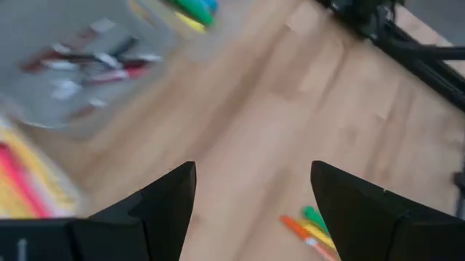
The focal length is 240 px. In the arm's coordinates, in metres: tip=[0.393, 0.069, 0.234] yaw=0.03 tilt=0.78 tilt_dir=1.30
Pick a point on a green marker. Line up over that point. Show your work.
Green marker: pixel (312, 214)
Spot straight below the gripper: (194, 209)
Offset right in the picture ≈ 0.177 m
Offset up in the picture ≈ -0.005 m
Picture right, in the arm's axes = (cos(yaw), sin(yaw)) = (cos(0.03), sin(0.03)) = (1.000, 0.030)
Picture up, in the arm's axes = (-sin(yaw), cos(yaw)) = (-0.030, 1.000)
Move = offset right · picture right + offset up · picture up = 0.177 · (1.000, 0.030) + (-0.005) · (-0.030, 1.000) = (0.177, 0.000) m
Goal = tip + move = (0.393, 0.069) + (0.177, 0.000) = (0.570, 0.069) m
Distance to move = √(0.177² + 0.000²) = 0.177 m
Lined up already (within 0.02 m)? 0.177 ≥ 0.02, so no
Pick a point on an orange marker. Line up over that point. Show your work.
Orange marker: pixel (288, 220)
Spot straight below the gripper: (194, 209)
Offset right in the picture ≈ 0.138 m
Offset up in the picture ≈ -0.014 m
Picture right, in the arm's axes = (cos(yaw), sin(yaw)) = (cos(0.03), sin(0.03)) = (1.000, 0.030)
Picture up, in the arm's axes = (-sin(yaw), cos(yaw)) = (-0.030, 1.000)
Move = offset right · picture right + offset up · picture up = 0.138 · (1.000, 0.030) + (-0.014) · (-0.030, 1.000) = (0.138, -0.010) m
Goal = tip + move = (0.393, 0.069) + (0.138, -0.010) = (0.531, 0.059) m
Distance to move = √(0.138² + (-0.010)²) = 0.138 m
Lined up already (within 0.02 m)? 0.138 ≥ 0.02, so no
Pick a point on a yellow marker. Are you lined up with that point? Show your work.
Yellow marker: pixel (310, 228)
Spot straight below the gripper: (194, 209)
Offset right in the picture ≈ 0.172 m
Offset up in the picture ≈ -0.025 m
Picture right, in the arm's axes = (cos(yaw), sin(yaw)) = (cos(0.03), sin(0.03)) = (1.000, 0.030)
Picture up, in the arm's axes = (-sin(yaw), cos(yaw)) = (-0.030, 1.000)
Move = offset right · picture right + offset up · picture up = 0.172 · (1.000, 0.030) + (-0.025) · (-0.030, 1.000) = (0.173, -0.020) m
Goal = tip + move = (0.393, 0.069) + (0.173, -0.020) = (0.566, 0.049) m
Distance to move = √(0.173² + (-0.020)²) = 0.174 m
Lined up (within 0.02 m)? 0.174 ≥ 0.02, so no
